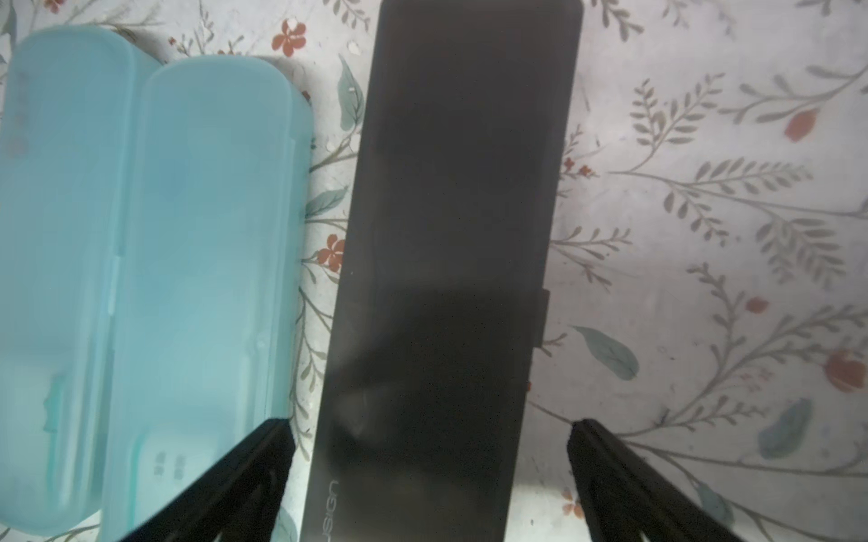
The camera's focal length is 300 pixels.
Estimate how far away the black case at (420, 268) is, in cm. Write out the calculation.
Physical size ≈ 7.6 cm
Edges: (346, 257), (542, 286)
Size in the image = √((542 - 346)² + (286 - 257)²) = 198 px
Depth = focal length · physical size / size in the image = 300 · 7.6 / 198 = 11.5 cm
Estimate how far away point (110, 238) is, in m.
0.139
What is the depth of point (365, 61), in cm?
13.7
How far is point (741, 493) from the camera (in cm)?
10.8
